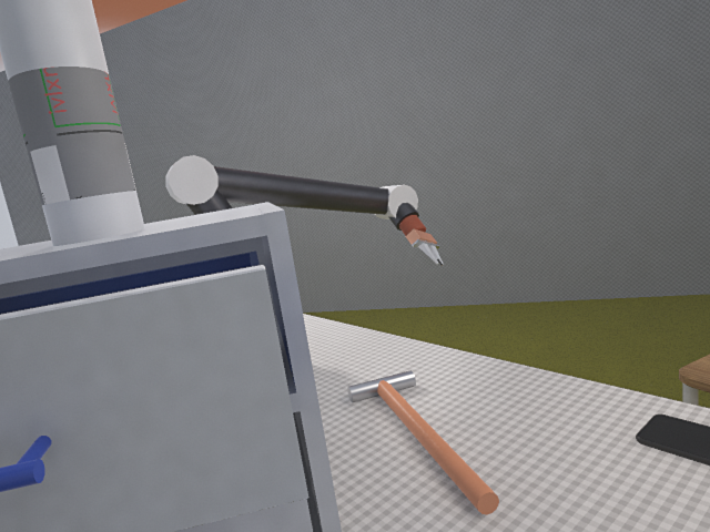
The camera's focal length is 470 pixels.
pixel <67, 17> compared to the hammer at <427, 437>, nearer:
pixel <67, 17>
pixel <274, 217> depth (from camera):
38.7 cm
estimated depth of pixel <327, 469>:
43.5 cm
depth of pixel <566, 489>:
51.9 cm
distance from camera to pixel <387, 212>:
121.3 cm
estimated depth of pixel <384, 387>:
74.9 cm
